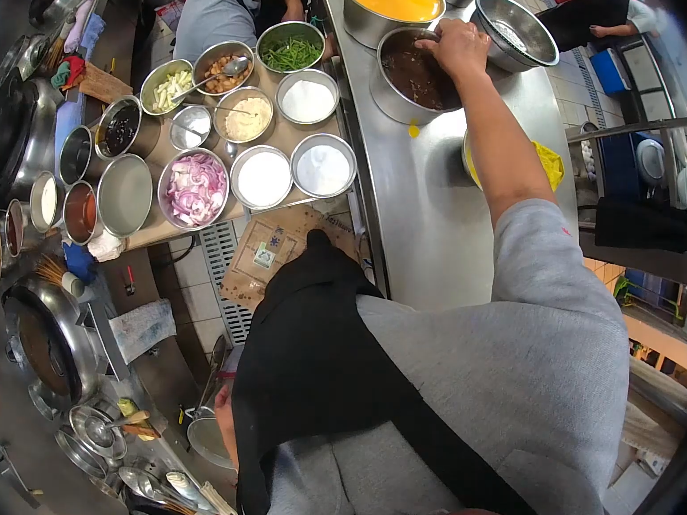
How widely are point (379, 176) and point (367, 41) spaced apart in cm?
29.6

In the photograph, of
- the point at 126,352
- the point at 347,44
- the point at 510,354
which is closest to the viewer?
the point at 510,354

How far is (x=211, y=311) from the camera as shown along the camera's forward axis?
1.327m

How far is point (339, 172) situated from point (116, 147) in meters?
0.523

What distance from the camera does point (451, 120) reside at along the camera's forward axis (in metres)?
0.487

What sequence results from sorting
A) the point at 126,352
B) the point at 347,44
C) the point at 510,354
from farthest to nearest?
the point at 126,352 > the point at 347,44 > the point at 510,354

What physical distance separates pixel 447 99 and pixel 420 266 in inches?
13.41

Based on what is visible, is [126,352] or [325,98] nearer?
[325,98]

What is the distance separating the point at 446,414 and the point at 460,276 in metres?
0.411

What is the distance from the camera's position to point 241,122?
0.485 metres

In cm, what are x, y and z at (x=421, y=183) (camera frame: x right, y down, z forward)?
(15.3, -14.4, 50.5)

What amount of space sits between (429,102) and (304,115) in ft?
0.812

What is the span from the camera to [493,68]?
0.460m

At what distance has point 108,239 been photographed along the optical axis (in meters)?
0.469

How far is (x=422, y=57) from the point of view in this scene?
0.425 m

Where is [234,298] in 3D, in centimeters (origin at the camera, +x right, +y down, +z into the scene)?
(-56.2, 21.3, 132.8)

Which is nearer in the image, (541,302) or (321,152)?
(541,302)

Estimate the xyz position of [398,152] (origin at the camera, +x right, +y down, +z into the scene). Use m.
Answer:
(0.108, -0.203, 0.493)

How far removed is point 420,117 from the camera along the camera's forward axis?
479 millimetres

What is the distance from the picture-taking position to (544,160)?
48.9cm

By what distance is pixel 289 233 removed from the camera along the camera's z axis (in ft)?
4.295

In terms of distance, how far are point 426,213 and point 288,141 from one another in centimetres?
32.4

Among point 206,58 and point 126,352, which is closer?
point 206,58
